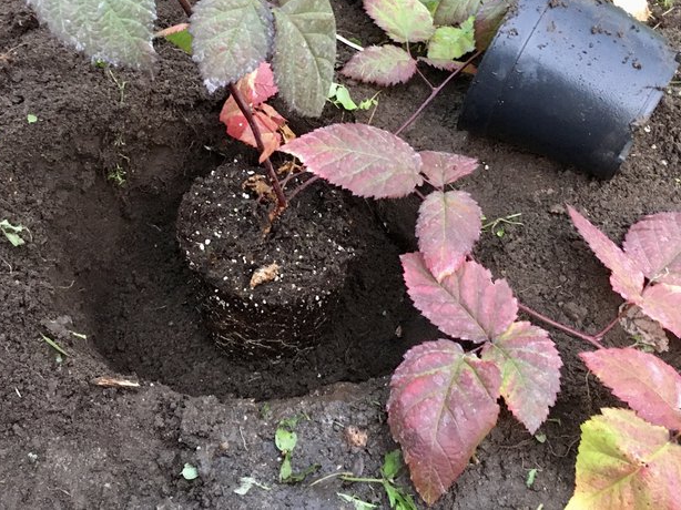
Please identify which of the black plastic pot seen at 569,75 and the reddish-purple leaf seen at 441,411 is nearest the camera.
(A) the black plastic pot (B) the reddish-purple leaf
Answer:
(B) the reddish-purple leaf
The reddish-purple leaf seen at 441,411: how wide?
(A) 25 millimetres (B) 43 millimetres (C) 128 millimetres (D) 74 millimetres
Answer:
(D) 74 millimetres
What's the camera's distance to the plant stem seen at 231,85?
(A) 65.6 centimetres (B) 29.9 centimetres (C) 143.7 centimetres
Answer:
(A) 65.6 centimetres
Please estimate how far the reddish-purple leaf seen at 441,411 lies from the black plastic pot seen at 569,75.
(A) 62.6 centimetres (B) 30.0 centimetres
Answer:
(B) 30.0 centimetres
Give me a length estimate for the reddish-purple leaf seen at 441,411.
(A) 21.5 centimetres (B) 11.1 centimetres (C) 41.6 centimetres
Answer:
(B) 11.1 centimetres
